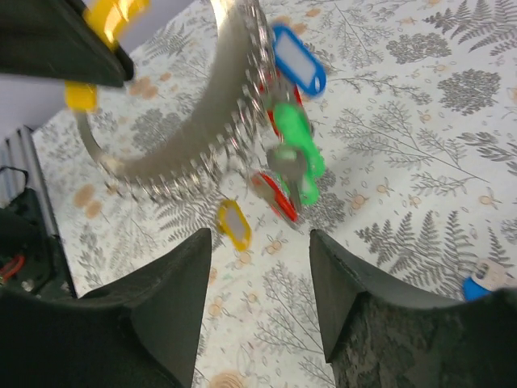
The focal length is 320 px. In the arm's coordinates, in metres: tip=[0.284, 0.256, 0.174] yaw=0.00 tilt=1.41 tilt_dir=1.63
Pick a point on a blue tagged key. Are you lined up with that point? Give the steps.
Blue tagged key: pixel (296, 62)
Going straight down, the gripper lands at: (326, 306)
Offset right in the image ≈ 0.030 m, after correcting for the viewing angle (in raw pixels, the point is left of the landing spot)
Offset up in the image ≈ 0.080 m
Image right, in the arm's axes = (cos(yaw), sin(yaw)) = (cos(0.00), sin(0.00)) = (1.000, 0.000)
Image up, in the arm's axes = (-sin(yaw), cos(yaw)) = (0.000, 1.000)
Move = offset right × image right + offset up × image up = 0.030 × (1.000, 0.000) + 0.080 × (0.000, 1.000) = (0.030, 0.080) m
Target = tip + move = (0.284, 0.256) + (0.030, 0.080) = (0.314, 0.336) m
Distance to move = √(0.030² + 0.080²) = 0.085 m
Lined up (within 0.02 m)? 0.085 ≥ 0.02, so no
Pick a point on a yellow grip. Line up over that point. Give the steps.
Yellow grip: pixel (108, 18)
Going straight down, the gripper lands at: (326, 306)
Offset right in the image ≈ -0.053 m
Offset up in the image ≈ 0.096 m
Image right, in the arm's axes = (cos(yaw), sin(yaw)) = (cos(0.00), sin(0.00)) = (1.000, 0.000)
Image up, in the arm's axes = (-sin(yaw), cos(yaw)) = (0.000, 1.000)
Move = offset right × image right + offset up × image up = -0.053 × (1.000, 0.000) + 0.096 × (0.000, 1.000) = (-0.053, 0.096) m
Target = tip + move = (0.284, 0.256) + (-0.053, 0.096) = (0.231, 0.352) m
Distance to move = √((-0.053)² + 0.096²) = 0.110 m
Lined up already (within 0.02 m)? 0.110 ≥ 0.02, so no
